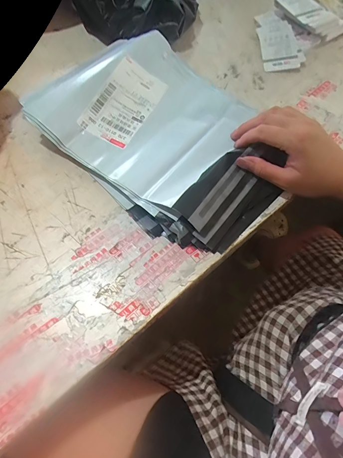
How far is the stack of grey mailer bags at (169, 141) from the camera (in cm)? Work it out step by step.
Endpoints: (83, 63), (255, 219)
Actual span ≈ 31.1 cm
Span in the image = √((255 − 83)² + (219 − 63)²) = 232 px
Focal length ≈ 300 px
Depth = focal length × actual span ÷ span in the image = 300 × 31.1 ÷ 232 = 40.2 cm
